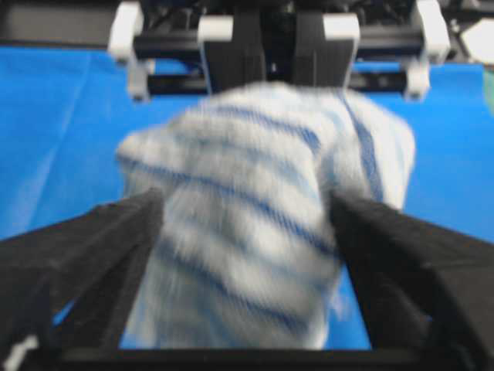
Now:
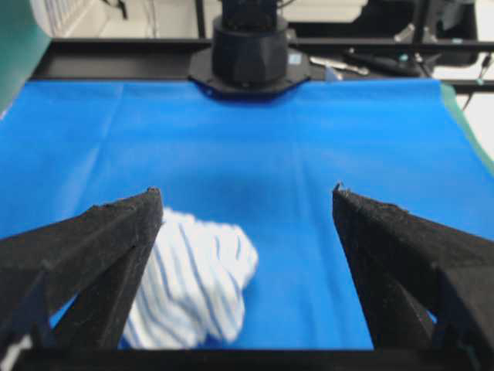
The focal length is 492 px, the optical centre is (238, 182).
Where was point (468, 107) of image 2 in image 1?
out of view
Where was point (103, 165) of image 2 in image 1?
[59, 177]
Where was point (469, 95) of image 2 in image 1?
out of view
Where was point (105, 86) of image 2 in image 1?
[69, 54]
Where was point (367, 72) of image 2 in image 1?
hidden
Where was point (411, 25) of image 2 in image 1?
out of view
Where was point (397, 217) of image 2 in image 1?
on the gripper
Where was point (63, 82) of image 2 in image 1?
[18, 46]
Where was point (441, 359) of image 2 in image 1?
on the gripper
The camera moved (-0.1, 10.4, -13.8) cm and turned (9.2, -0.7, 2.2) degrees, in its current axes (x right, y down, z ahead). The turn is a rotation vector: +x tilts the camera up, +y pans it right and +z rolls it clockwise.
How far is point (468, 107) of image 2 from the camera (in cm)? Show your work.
Match in image 1: out of view, so can't triangulate
Depth by eye ~ 78.4 cm
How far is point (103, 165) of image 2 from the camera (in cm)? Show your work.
Match in image 1: (59, 177)
Lens distortion: small
Corrected for the turn = (59, 177) rotated by (-9.2, 0.7, -2.2) degrees = (65, 263)
Shift in y = 263 - 165 = 98 px
Pixels from centre = 263 - 182 = 81 px
Depth = (focal length * move down - pixels from centre * move ahead) / shift = (492 * 10.4 - 81 * (-13.8)) / 98 = (5116.8 - (-1117.8)) / 98 = 6234.6 / 98 = 63.6 cm
